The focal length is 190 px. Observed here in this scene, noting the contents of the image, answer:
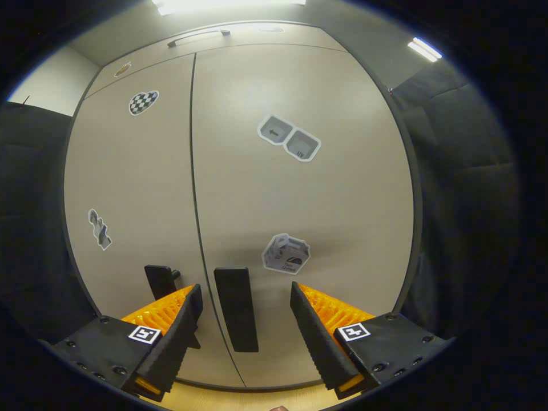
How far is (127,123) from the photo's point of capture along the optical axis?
0.158m

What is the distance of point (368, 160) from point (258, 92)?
0.480 ft

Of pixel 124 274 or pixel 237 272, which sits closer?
pixel 237 272

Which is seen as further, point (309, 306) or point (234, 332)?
point (234, 332)

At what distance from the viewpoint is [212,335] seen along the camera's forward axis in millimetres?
174

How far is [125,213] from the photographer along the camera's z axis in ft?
0.532

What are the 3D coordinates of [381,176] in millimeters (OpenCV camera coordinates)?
(121, -37, 177)

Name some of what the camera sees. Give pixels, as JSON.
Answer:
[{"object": "handle", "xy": [198, 37]}]

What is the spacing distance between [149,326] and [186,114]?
22.2 centimetres

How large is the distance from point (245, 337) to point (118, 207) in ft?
0.748

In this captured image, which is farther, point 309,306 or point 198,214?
point 198,214

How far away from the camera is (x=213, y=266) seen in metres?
0.171

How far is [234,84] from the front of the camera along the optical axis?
0.167m

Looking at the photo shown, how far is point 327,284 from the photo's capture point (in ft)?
0.586

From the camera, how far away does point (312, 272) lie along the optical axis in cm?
17.7

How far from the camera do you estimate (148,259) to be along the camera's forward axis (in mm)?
166

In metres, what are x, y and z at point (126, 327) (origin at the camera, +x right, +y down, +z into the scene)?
(-0.069, 0.069, 0.047)

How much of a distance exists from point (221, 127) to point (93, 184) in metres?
0.198
